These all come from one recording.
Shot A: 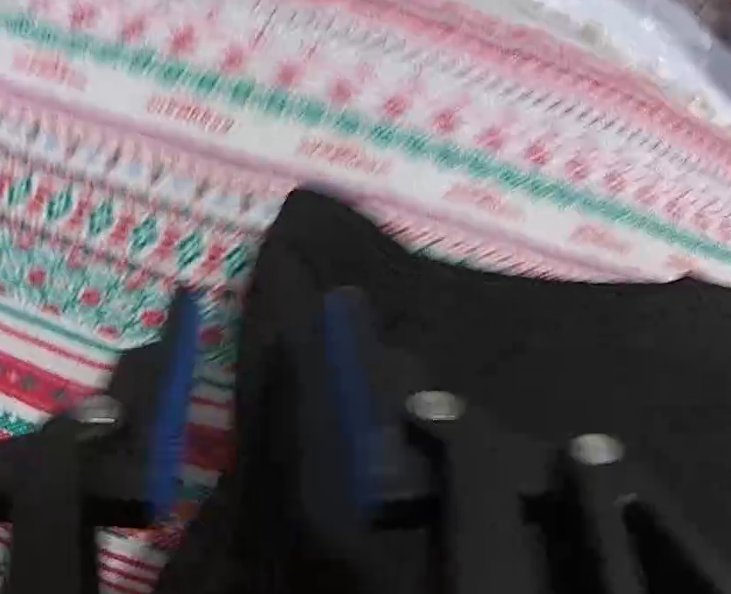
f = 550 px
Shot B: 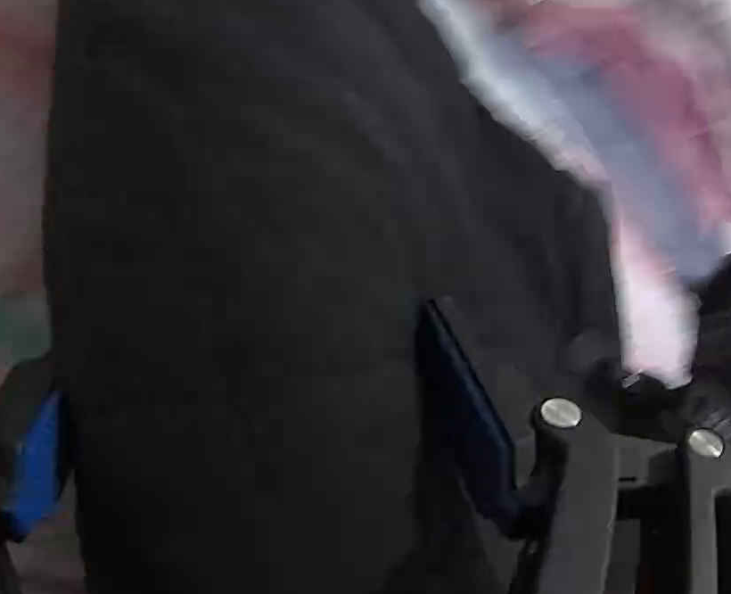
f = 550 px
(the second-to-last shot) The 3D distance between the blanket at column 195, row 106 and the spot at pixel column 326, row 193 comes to 3in.
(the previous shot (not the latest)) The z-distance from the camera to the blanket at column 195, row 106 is 9in.
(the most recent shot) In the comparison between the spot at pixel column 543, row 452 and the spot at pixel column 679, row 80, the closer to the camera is the spot at pixel column 543, row 452.
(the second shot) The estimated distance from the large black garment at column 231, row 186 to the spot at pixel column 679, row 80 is 35in.
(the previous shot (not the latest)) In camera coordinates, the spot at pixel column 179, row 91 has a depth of 9in.
